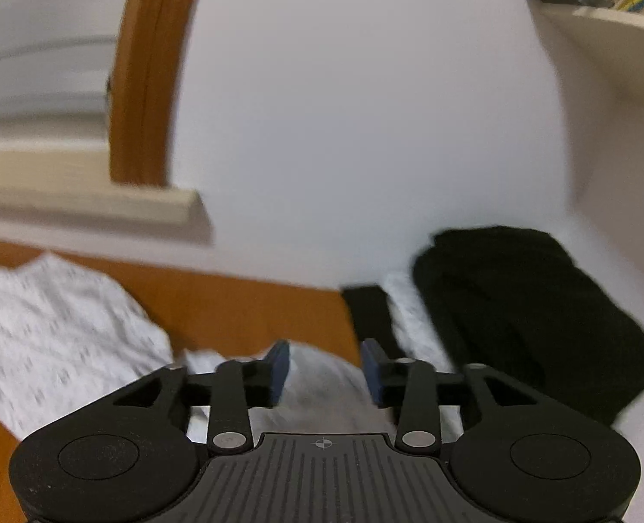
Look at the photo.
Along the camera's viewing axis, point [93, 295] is 288mm out.
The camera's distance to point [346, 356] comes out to 346mm.
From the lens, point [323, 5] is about 251mm away.
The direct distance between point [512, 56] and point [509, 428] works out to 423mm.
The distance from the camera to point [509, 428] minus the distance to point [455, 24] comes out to -213mm.
